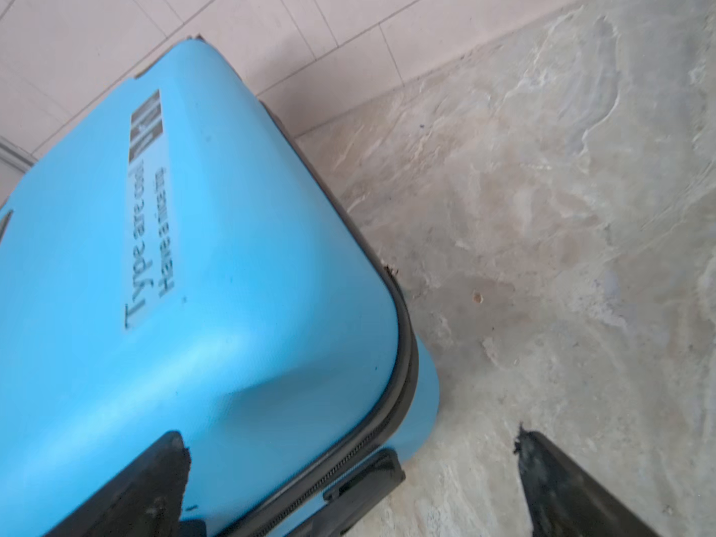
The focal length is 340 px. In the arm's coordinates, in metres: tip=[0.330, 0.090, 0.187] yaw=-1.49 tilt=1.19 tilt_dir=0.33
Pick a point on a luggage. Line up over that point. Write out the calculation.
Luggage: at (168, 329)
Where the gripper would land: (484, 498)
Error right in the image ≈ -0.048 m
Error up in the image ≈ 0.034 m
Image right, in the arm's axes = (cos(yaw), sin(yaw)) = (cos(-1.49), sin(-1.49)) = (0.081, -0.997)
Image up, in the arm's axes = (-sin(yaw), cos(yaw)) = (0.997, 0.081)
Move = error right × image right + error up × image up = -0.048 × (0.081, -0.997) + 0.034 × (0.997, 0.081) = (0.030, 0.051) m
New position = tip + move = (0.330, 0.090) + (0.030, 0.051) = (0.360, 0.141) m
Distance to move = √(0.030² + 0.051²) = 0.059 m
Already lined up (within 0.02 m)? 0.059 ≥ 0.02, so no
